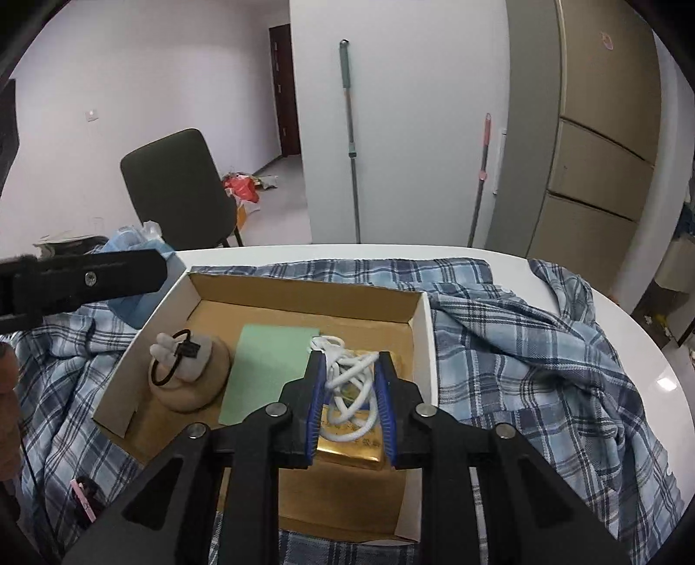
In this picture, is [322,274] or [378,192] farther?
[378,192]

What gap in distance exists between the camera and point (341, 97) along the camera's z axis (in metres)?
0.937

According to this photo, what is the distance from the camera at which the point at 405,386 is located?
9.6 cm

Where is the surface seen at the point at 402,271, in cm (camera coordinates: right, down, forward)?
(6.4, -2.1, 29.9)

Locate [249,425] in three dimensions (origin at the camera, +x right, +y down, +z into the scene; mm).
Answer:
(-29, 40, 69)

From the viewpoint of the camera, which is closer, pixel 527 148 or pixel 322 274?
pixel 322 274

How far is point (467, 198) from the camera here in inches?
44.86

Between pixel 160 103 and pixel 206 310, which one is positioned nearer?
pixel 206 310

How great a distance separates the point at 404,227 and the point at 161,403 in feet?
4.232

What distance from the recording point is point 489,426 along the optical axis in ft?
0.494

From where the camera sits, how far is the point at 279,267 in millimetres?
313

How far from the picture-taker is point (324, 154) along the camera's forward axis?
3.685 ft

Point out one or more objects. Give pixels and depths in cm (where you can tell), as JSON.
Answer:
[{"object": "green card", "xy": [269, 370], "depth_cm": 19.8}, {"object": "blue plaid shirt", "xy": [521, 347], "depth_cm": 17.4}, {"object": "pack", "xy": [126, 308]}, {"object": "open cardboard box", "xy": [428, 347], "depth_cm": 16.9}, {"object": "black hair tie", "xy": [189, 350]}, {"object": "white round table", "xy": [652, 370]}]

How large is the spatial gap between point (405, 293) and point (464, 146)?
1110mm

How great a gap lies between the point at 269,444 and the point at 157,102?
2.356 meters

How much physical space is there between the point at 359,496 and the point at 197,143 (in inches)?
40.24

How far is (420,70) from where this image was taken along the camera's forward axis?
31.35 inches

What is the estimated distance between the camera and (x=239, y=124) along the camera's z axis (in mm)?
2423
